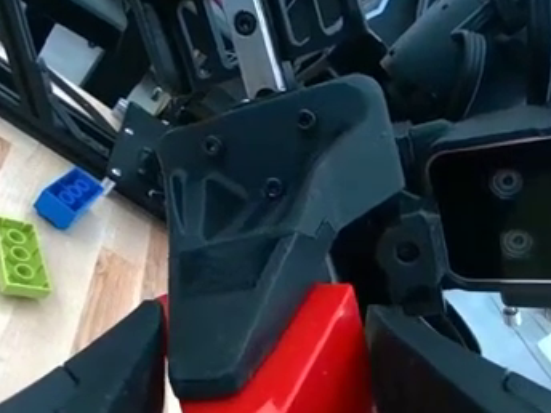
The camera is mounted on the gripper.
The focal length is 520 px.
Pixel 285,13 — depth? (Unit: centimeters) 14.7 centimeters
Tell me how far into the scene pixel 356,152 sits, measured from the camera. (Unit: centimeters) 12.2 centimeters
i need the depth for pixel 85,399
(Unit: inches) 2.4 inches
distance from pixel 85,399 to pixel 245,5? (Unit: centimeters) 10.8 centimeters
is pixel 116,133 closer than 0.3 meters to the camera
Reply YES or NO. NO
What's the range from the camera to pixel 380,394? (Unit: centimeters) 9.6 centimeters
